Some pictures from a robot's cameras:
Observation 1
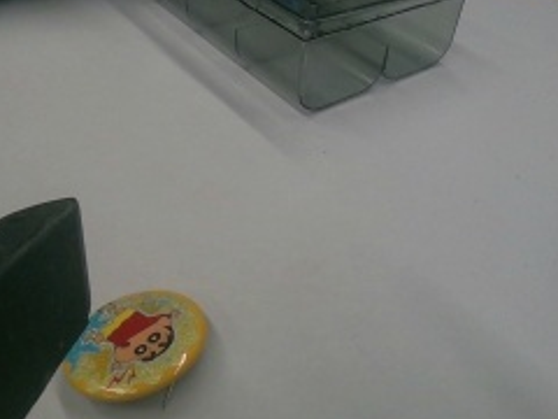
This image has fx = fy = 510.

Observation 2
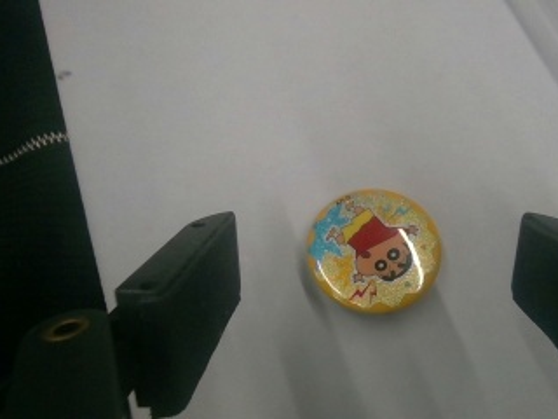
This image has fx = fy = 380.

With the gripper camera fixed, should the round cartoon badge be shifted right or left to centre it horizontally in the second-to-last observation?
Right.

